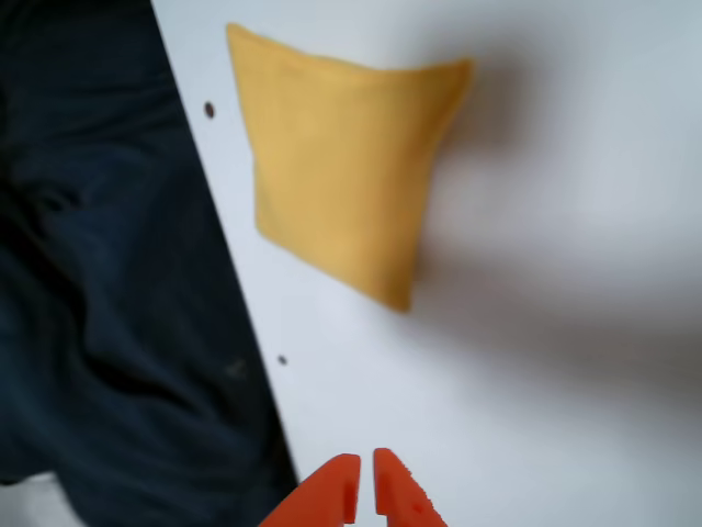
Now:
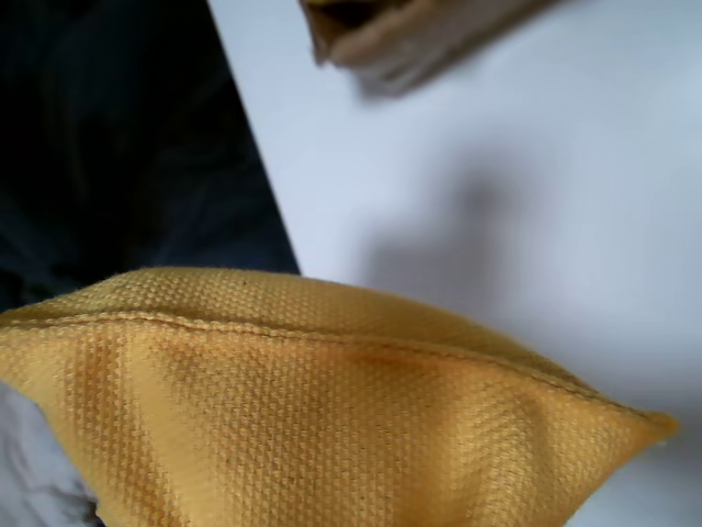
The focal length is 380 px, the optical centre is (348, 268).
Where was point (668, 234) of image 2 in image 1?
out of view
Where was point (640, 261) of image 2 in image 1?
[649, 22]
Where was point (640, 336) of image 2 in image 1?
[614, 165]
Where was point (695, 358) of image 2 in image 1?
[691, 206]
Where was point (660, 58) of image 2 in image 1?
out of view
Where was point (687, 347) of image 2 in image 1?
[682, 186]
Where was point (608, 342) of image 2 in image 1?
[563, 175]
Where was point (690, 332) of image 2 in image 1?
[695, 160]
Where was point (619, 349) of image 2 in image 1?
[576, 188]
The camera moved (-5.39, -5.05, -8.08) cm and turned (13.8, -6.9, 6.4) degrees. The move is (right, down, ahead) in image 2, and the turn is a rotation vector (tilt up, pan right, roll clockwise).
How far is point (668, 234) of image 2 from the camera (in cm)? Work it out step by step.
Same point in image 1: out of view, so can't triangulate
Depth by eye ~ 18.0 cm
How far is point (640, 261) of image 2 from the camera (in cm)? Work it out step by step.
Same point in image 1: (649, 22)
Lens distortion: small
Corrected for the turn = (649, 22) rotated by (-13.8, 6.9, -6.4) degrees = (660, 88)
Disparity in y = 88 - 261 = -173 px
Pixels from centre = 88 - 268 = -180 px
Depth = (focal length * move down - pixels from centre * move ahead) / disparity = (380 * (-5.05) - (-180) * (-8.08)) / (-173) = (-1919 - 1454.4) / (-173) = -3373.4 / (-173) = 19.5 cm
